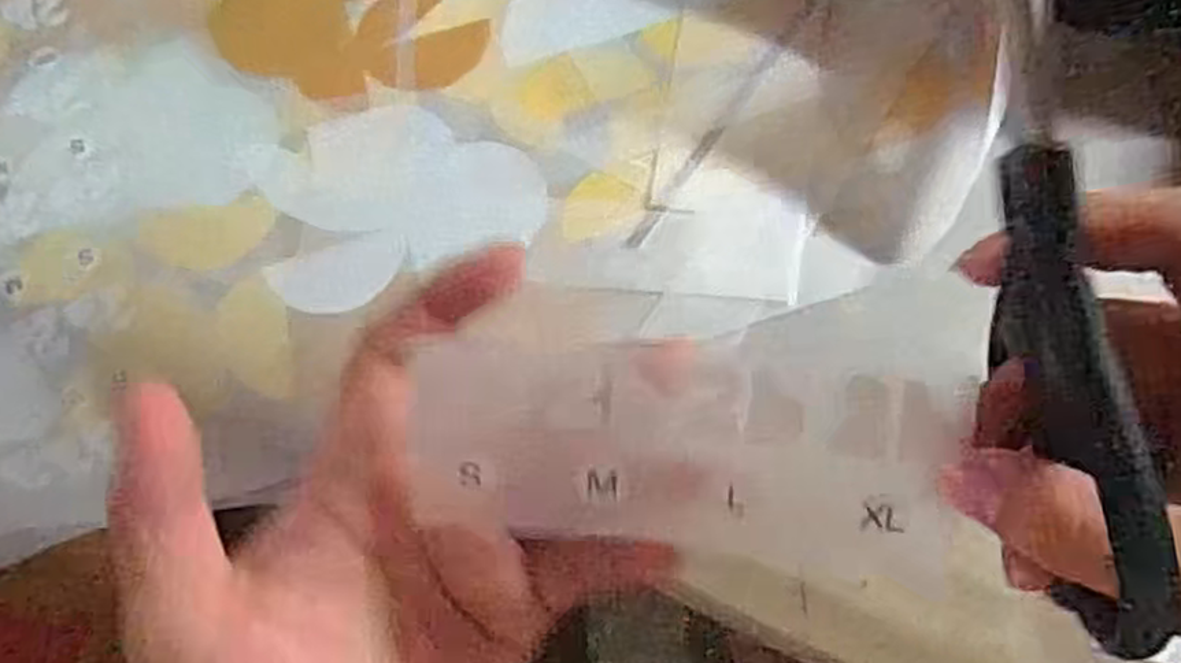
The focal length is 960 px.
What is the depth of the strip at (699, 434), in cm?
21.7
